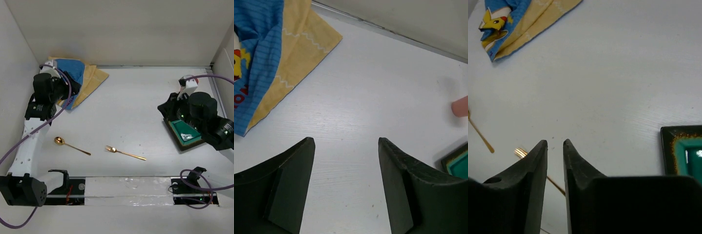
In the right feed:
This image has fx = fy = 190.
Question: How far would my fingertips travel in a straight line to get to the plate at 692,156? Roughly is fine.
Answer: ~14 in

